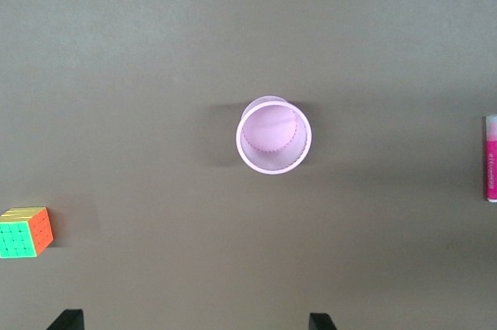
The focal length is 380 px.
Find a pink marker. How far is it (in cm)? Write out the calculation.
Pixel: (494, 183)
Endpoints: (492, 115), (493, 201)
Apparent size = √((493 - 492)² + (201 - 115)²) = 86 px
Physical size ≈ 12.9 cm
Depth = focal length × physical size / apparent size = 380 × 12.9 / 86 = 57.0 cm
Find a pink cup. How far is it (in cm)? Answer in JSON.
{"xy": [273, 130], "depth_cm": 54.8}
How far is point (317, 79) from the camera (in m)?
0.528
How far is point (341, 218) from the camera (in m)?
0.595
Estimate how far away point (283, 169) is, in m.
0.473
